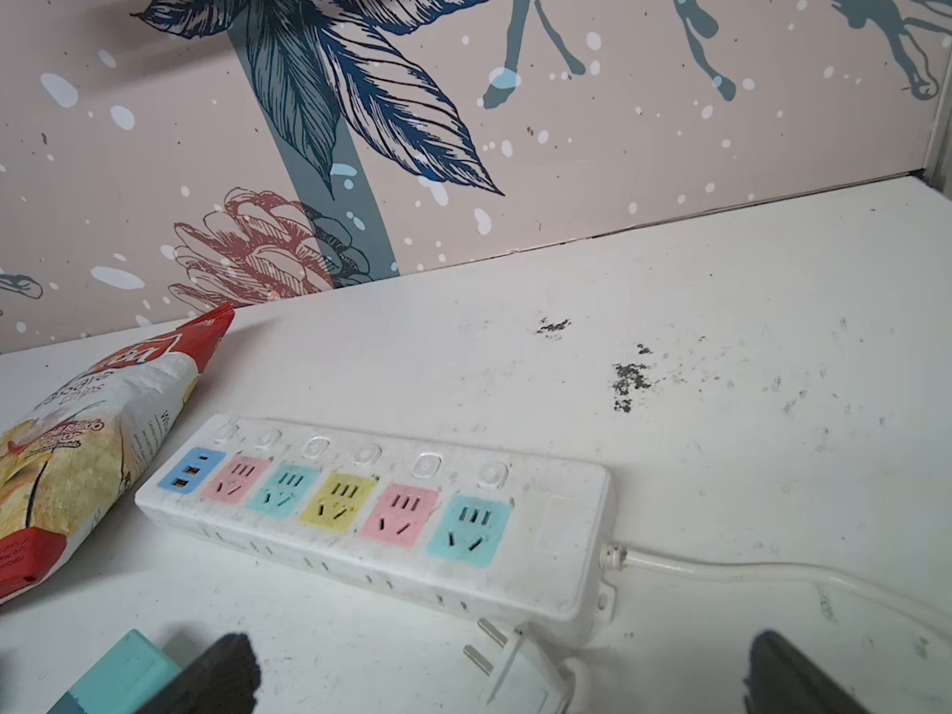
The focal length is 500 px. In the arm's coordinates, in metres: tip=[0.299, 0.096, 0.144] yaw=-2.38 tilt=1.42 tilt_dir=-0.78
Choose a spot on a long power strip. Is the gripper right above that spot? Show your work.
Long power strip: pixel (378, 520)
Where the gripper would land: below the picture
Offset right in the picture ~ -0.086 m
Offset up in the picture ~ 0.124 m
Picture right, in the arm's axes = (cos(yaw), sin(yaw)) = (cos(-2.38), sin(-2.38)) = (-0.724, -0.690)
Picture up, in the arm's axes = (-sin(yaw), cos(yaw)) = (0.690, -0.724)
Move = offset right * picture right + offset up * picture up = -0.086 * (-0.724, -0.690) + 0.124 * (0.690, -0.724) = (0.148, -0.030) m
Target = tip + move = (0.299, 0.096) + (0.148, -0.030) = (0.447, 0.066) m
Distance to move = sqrt(0.148**2 + (-0.030)**2) = 0.151 m
Lined up (within 0.02 m)? 0.151 >= 0.02, so no
